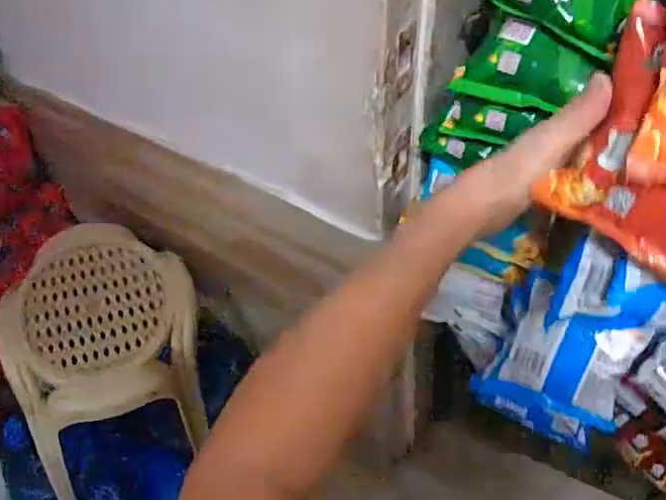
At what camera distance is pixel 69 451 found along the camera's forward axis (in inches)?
35.30

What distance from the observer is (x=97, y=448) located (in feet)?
3.005

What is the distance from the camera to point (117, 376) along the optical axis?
859 millimetres

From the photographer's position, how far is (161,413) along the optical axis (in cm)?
94.9
